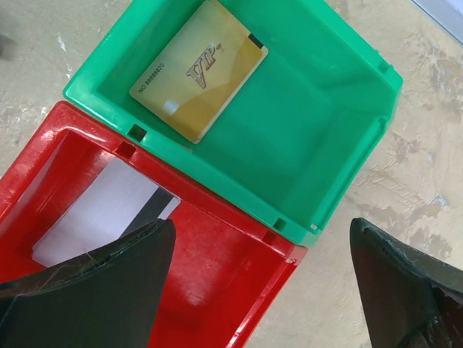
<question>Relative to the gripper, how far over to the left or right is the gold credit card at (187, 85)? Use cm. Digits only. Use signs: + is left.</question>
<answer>+5.5</answer>
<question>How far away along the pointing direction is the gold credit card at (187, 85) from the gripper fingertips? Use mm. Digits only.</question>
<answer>115</answer>
